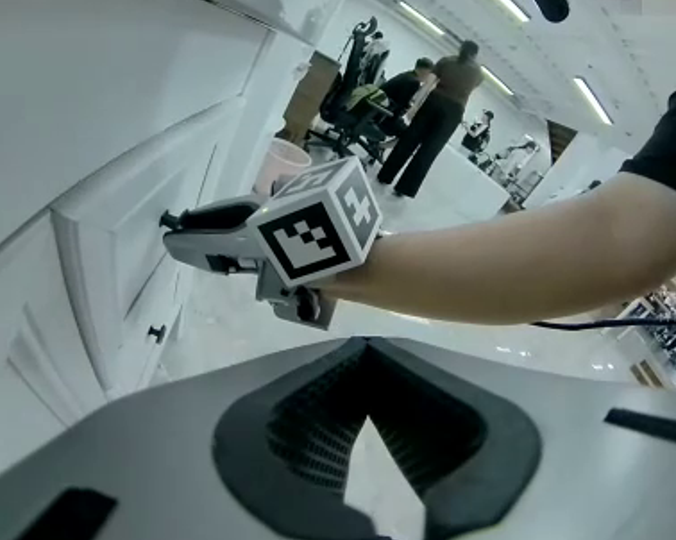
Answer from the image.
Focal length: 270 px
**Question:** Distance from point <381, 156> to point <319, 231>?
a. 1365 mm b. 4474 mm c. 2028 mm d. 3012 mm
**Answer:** d

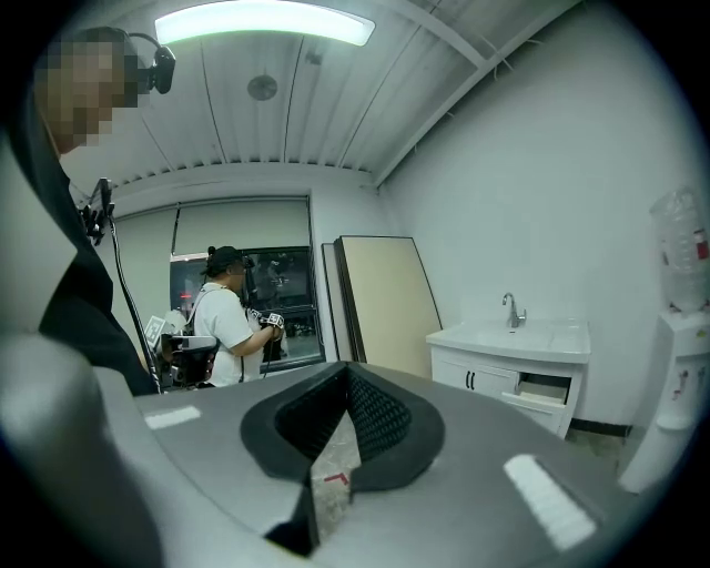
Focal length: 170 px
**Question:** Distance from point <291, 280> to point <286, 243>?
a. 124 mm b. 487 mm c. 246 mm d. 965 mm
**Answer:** b

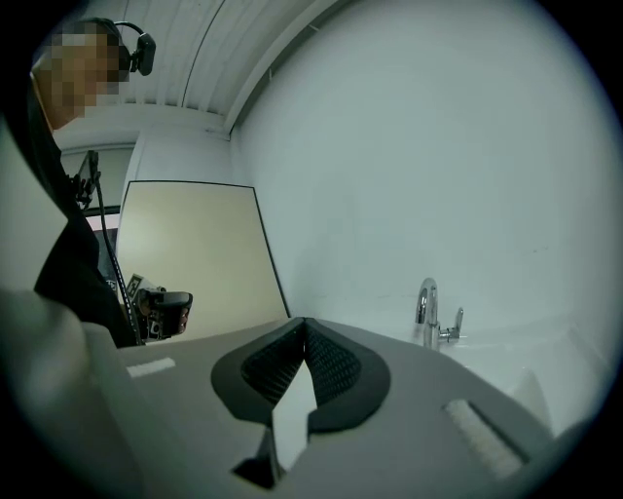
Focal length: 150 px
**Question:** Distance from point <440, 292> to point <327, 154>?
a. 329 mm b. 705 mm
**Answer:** b

